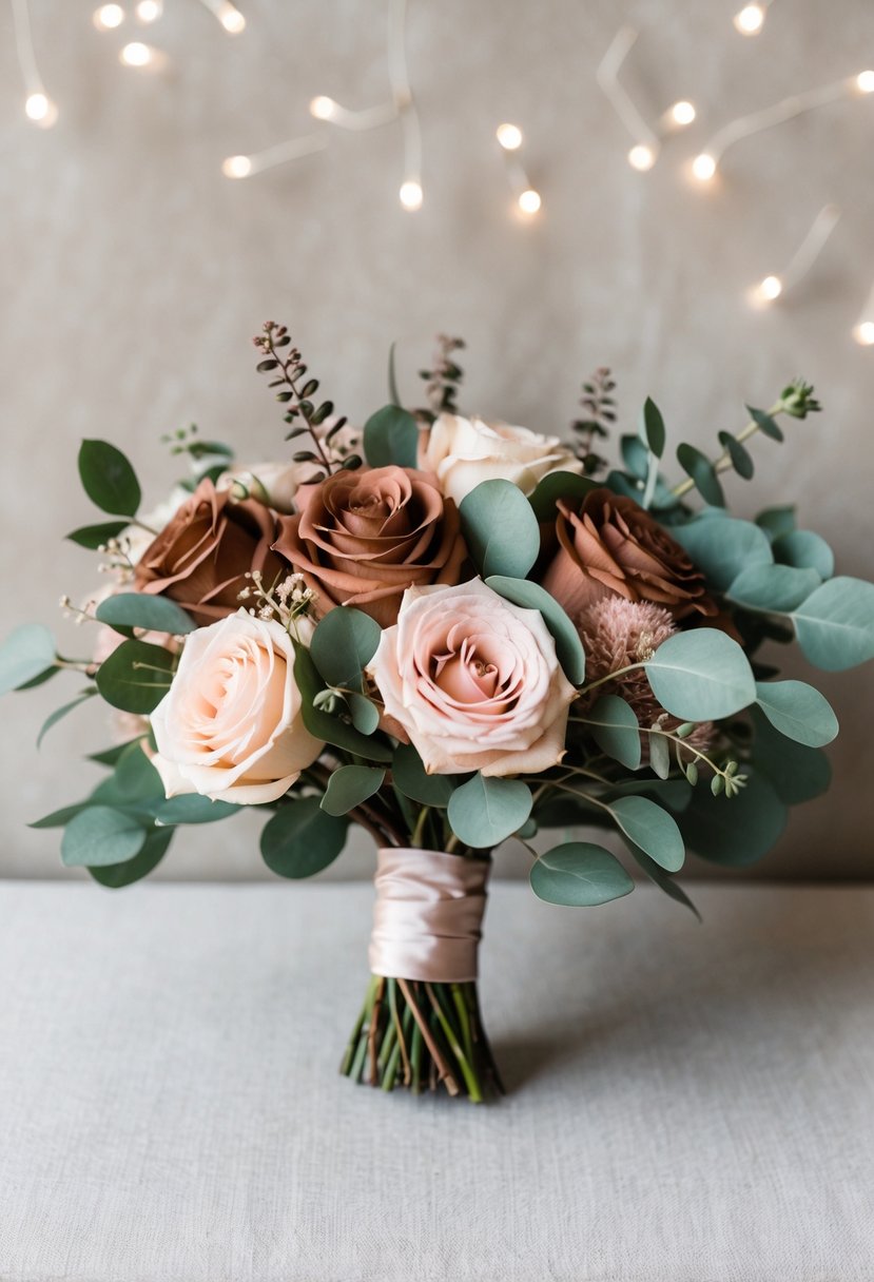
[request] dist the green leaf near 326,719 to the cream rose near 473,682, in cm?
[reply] 7.1 cm
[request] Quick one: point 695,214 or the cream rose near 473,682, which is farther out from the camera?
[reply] point 695,214
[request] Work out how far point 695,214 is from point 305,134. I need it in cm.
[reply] 24.0 cm
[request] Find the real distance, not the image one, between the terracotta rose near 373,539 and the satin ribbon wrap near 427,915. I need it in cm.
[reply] 18.9 cm
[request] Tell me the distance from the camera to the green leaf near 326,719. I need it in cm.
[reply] 60.4 cm
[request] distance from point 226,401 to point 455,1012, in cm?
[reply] 39.5 cm
